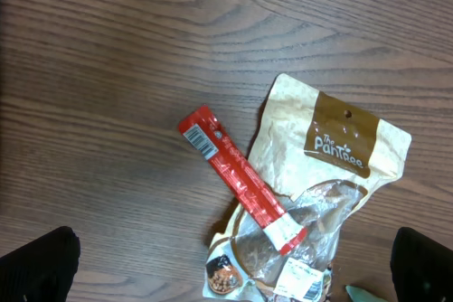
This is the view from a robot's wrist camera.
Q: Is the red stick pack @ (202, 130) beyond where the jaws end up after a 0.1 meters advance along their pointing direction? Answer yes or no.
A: yes
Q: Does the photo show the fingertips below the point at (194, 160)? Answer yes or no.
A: Yes.
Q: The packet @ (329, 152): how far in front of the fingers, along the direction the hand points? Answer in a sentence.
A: The approach-axis offset between the TCP and the packet @ (329, 152) is 15.9 centimeters.
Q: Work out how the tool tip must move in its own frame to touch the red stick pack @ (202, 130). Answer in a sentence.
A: The TCP reaches the red stick pack @ (202, 130) after a tool-frame translation of 2.5 centimeters left, 3.7 centimeters down and 17.0 centimeters forward.
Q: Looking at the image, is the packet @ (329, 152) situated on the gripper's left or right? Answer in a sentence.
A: In this image, the packet @ (329, 152) sits on the gripper's right.
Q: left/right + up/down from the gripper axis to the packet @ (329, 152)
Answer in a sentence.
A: The in-plane displacement from the gripper axis to the packet @ (329, 152) amounts to 8.8 centimeters right and 5.3 centimeters down.
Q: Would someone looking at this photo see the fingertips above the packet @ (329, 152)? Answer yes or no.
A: No.
